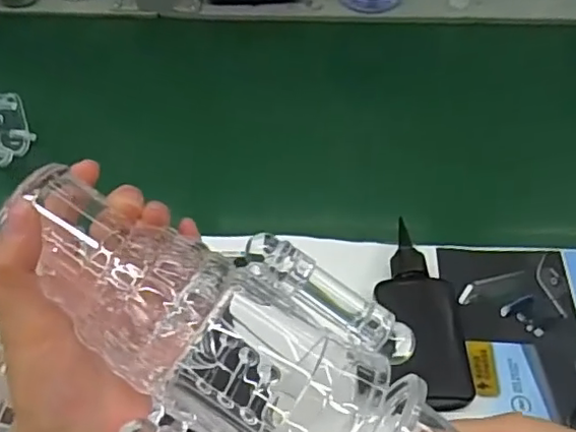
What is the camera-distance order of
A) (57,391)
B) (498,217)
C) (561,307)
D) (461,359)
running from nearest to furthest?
(57,391), (461,359), (561,307), (498,217)

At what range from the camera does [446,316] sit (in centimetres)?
42.2

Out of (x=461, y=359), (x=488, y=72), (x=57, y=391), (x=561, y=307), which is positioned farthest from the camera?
(x=488, y=72)

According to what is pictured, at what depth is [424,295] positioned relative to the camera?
1.414 feet

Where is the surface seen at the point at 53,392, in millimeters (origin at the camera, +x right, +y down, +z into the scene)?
(-97, 73, 239)

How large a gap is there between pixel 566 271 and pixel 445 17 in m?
0.344

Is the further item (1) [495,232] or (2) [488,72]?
(1) [495,232]

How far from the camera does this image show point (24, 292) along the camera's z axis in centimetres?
23.1

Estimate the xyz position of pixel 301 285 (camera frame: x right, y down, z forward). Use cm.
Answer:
(0.6, 3.4, 29.3)

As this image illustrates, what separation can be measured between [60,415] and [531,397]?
11.88 inches

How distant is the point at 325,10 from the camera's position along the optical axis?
0.685 meters

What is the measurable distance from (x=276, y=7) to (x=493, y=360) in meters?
0.452

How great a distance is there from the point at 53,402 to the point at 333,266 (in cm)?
24.5

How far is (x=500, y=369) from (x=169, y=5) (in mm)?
502

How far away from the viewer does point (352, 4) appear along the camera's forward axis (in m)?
0.681

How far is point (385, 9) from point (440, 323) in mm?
397

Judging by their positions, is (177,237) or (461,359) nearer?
(177,237)

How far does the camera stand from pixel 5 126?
1.738 feet

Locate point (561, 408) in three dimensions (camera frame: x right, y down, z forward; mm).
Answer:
(178, 126, 393)

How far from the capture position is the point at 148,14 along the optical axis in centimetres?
67.1

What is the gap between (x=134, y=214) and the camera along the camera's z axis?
0.262 metres

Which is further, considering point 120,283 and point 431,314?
point 431,314

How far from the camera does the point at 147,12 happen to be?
66.9 cm
